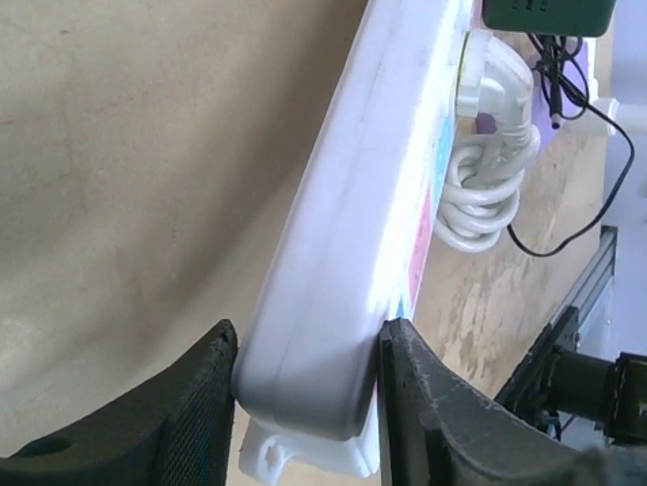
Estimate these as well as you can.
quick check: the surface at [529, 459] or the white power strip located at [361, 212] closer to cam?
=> the surface at [529, 459]
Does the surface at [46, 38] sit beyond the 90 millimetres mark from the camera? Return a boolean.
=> true
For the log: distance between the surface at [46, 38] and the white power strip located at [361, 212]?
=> 100 millimetres
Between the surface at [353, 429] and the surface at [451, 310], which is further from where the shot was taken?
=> the surface at [451, 310]
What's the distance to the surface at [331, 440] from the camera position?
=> 128 millimetres
